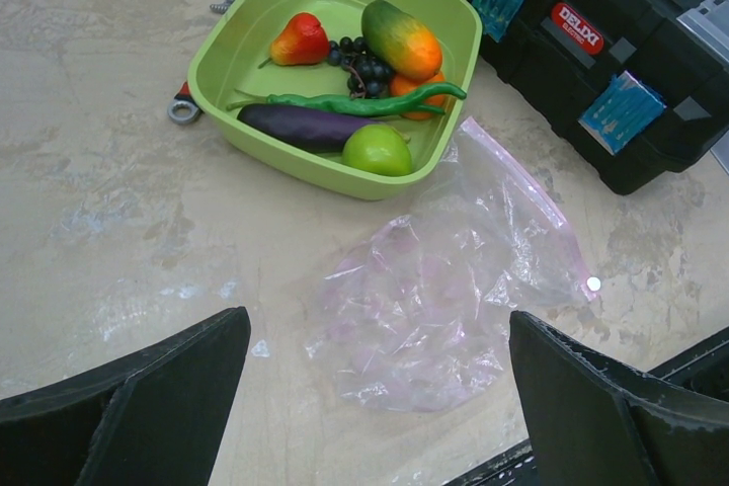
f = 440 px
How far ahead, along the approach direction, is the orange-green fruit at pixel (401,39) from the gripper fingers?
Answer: ~42.7 centimetres.
